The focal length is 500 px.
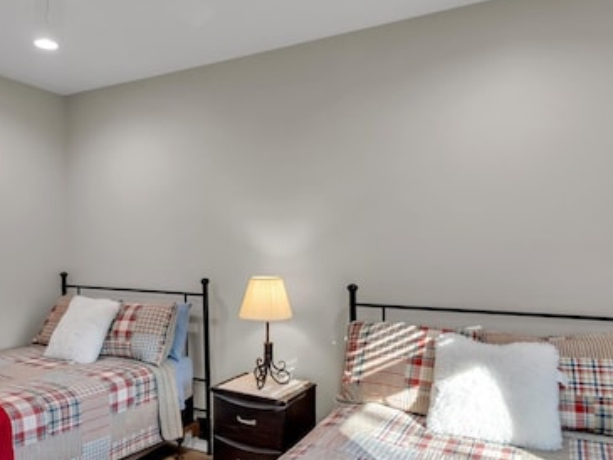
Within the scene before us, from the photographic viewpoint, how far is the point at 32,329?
3.65 meters

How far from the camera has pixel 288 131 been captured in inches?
124

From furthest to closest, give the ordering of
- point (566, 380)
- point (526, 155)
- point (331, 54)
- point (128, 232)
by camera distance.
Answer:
point (128, 232), point (331, 54), point (526, 155), point (566, 380)

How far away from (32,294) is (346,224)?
2492 mm

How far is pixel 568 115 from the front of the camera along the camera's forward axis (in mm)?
2535

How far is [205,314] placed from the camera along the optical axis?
10.9 ft

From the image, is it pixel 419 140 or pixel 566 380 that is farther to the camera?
pixel 419 140

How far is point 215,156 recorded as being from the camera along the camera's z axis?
11.1ft

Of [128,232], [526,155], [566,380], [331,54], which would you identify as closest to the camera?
[566,380]

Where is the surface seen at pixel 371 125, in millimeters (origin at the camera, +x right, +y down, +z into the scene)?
(356, -588, 2941)

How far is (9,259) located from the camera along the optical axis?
3.49 m

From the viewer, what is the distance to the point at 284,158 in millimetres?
3161

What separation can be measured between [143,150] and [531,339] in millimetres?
2788

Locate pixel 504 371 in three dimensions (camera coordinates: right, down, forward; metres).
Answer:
(0.79, 0.58, 2.09)

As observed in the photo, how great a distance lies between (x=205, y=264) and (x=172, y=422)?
1.05 meters

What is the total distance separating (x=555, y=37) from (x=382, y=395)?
189 cm

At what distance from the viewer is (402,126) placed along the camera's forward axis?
2871mm

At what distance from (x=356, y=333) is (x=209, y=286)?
3.87 feet

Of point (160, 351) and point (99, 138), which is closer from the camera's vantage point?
point (160, 351)

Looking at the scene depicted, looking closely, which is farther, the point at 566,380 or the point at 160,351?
the point at 160,351

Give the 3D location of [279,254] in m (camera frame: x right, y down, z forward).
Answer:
(-0.18, 0.16, 3.15)

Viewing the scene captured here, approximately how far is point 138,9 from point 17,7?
61 centimetres

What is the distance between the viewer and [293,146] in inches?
124
